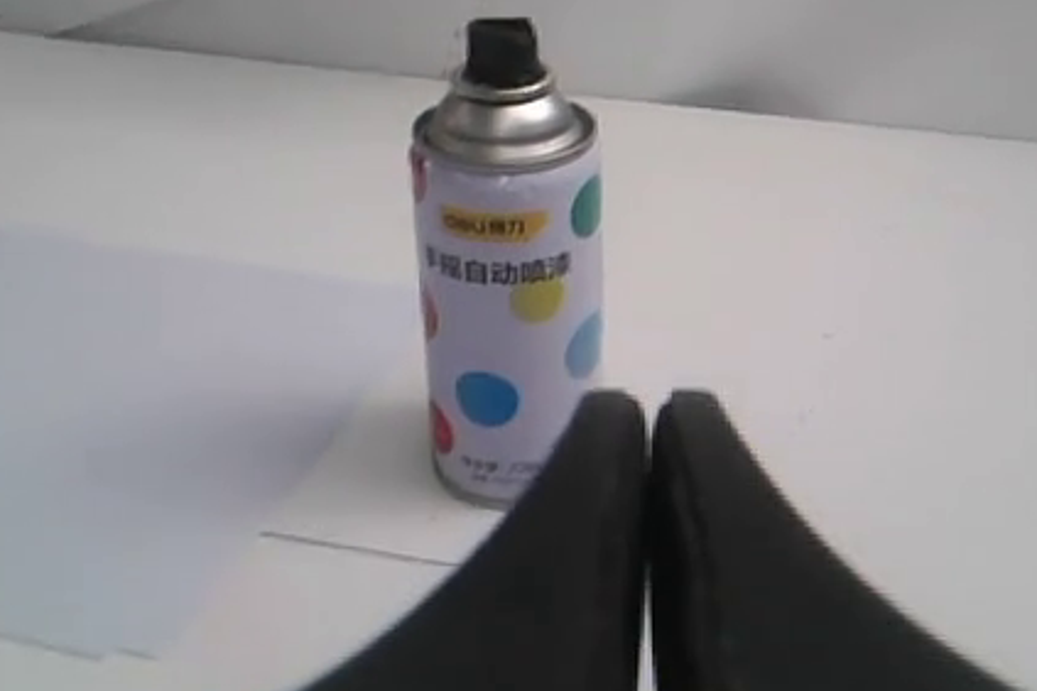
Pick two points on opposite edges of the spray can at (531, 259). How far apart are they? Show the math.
Actual span ≈ 5.7 cm
Edge pixels: (420, 268), (599, 255)
Span in the image = √((599 - 420)² + (268 - 255)²) = 179 px
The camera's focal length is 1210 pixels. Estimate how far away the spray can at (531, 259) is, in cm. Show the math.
Distance = focal length · actual span / span in the image = 1210 · 5.7 / 179 = 38.5 cm
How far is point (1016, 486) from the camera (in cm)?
42.8
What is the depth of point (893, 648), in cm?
7.7
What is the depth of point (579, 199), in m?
0.371
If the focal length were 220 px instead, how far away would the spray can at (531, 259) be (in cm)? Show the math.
Distance = focal length · actual span / span in the image = 220 · 5.7 / 179 = 7.0 cm
